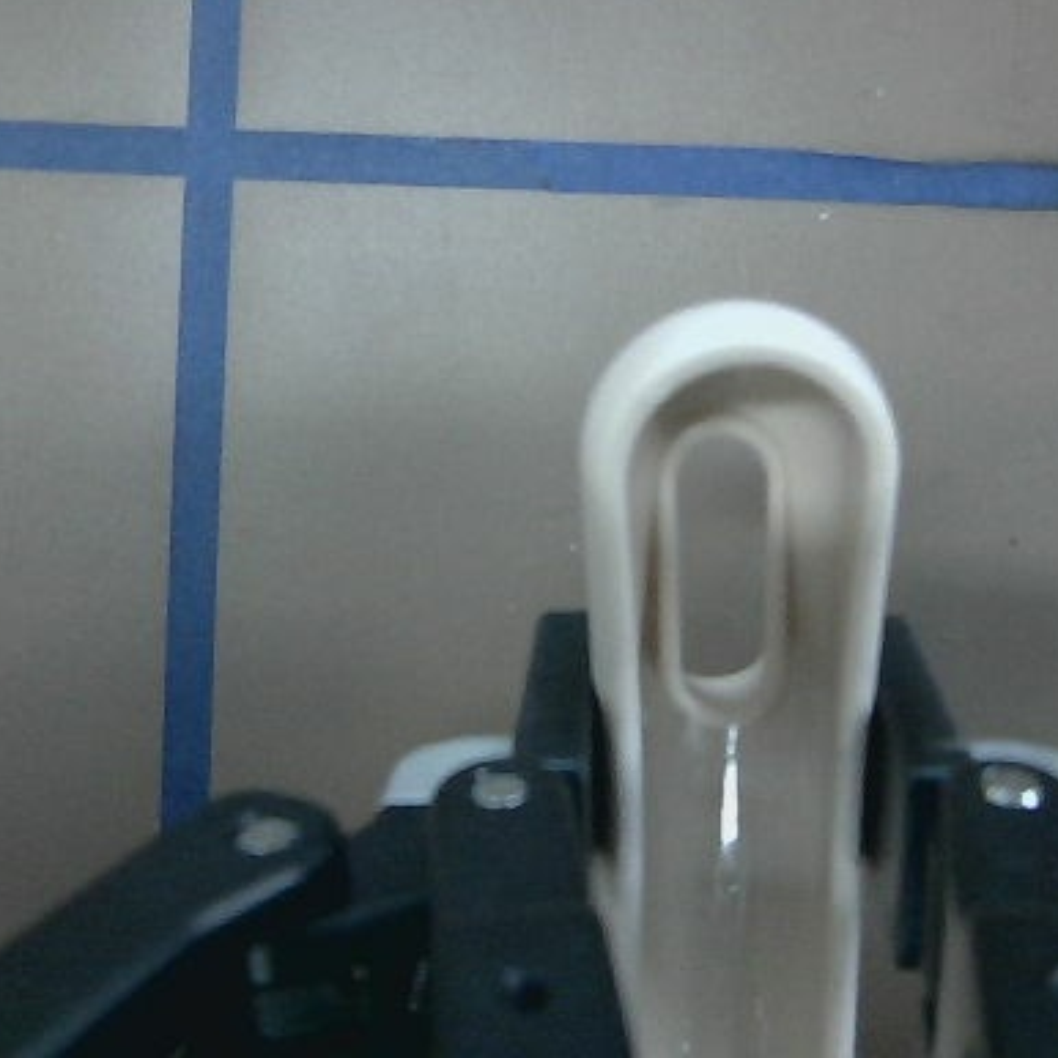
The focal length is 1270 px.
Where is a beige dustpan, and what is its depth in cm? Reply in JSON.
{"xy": [727, 881], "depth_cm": 15.7}
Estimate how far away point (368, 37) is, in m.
0.26
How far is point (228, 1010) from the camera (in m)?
0.10
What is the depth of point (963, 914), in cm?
9.0
